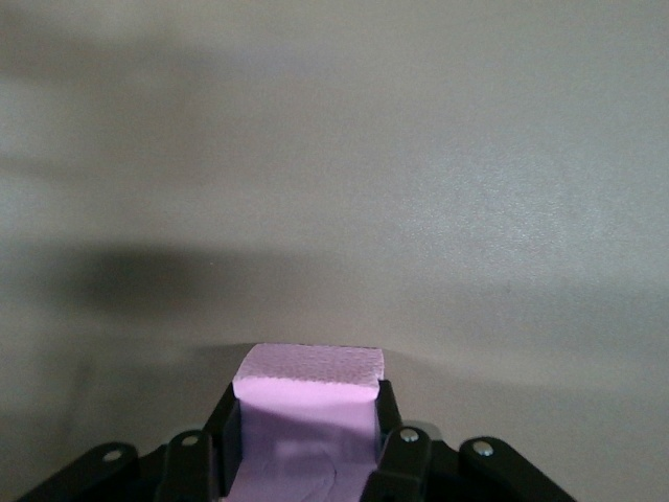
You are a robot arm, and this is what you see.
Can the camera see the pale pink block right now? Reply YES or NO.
YES
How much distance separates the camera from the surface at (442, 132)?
Roughly 197 millimetres.
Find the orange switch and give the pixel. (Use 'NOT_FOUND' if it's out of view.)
NOT_FOUND
